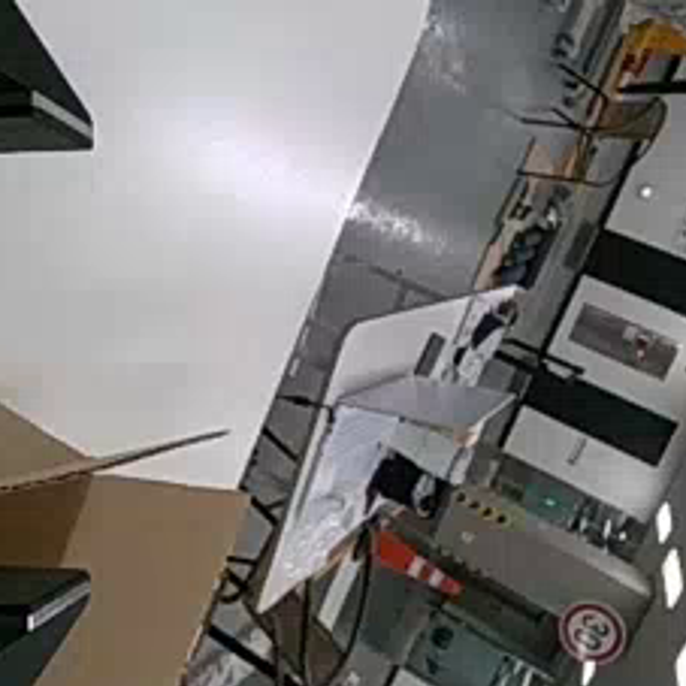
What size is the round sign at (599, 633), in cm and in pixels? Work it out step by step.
Real size ~ 43.8 cm
Endpoints: (560, 633), (624, 633)
Size in pixels = 624 - 560 = 64 px
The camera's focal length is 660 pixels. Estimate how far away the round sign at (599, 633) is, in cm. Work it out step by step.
Distance from the camera = focal length * real size / size in pixels = 660 * 43.8 / 64 = 451.7 cm
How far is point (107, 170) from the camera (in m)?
0.354
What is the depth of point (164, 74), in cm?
36.0
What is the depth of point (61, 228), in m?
0.344
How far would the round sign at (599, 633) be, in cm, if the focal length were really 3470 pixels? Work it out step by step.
Distance from the camera = focal length * real size / size in pixels = 3470 * 43.8 / 64 = 2374.8 cm
